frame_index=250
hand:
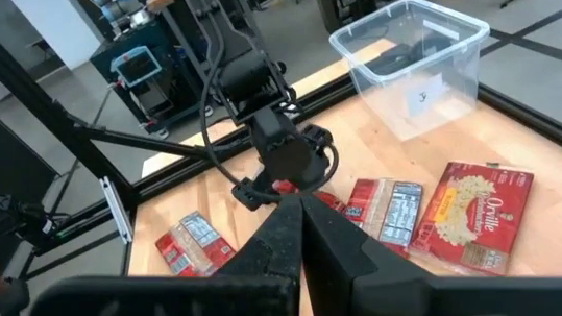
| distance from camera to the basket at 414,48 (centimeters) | 70.6 |
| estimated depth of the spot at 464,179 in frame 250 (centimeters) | 48.7 |
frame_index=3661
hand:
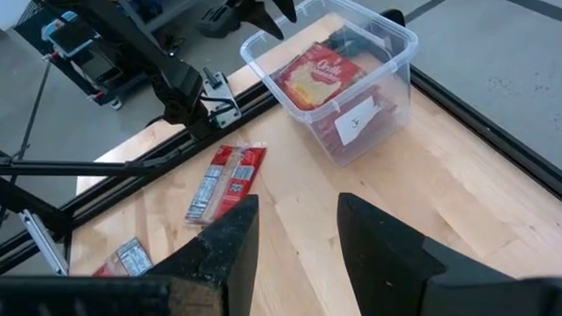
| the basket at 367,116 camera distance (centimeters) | 47.0 |
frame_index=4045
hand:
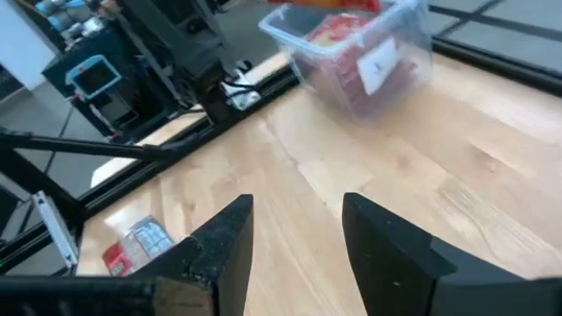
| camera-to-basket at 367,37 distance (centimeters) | 42.3 |
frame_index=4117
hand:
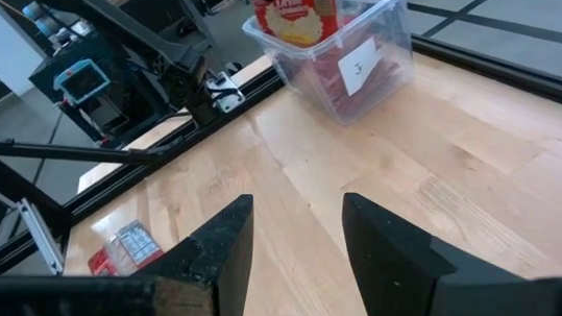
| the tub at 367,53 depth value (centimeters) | 45.6 |
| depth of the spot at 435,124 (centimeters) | 44.8 |
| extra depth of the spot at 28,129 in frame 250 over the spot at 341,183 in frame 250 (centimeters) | 395.0 |
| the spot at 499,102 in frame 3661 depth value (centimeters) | 145.2 |
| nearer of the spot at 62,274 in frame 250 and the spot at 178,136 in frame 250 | spot at 62,274 in frame 250 |
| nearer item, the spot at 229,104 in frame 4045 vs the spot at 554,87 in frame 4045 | spot at 554,87 in frame 4045 |
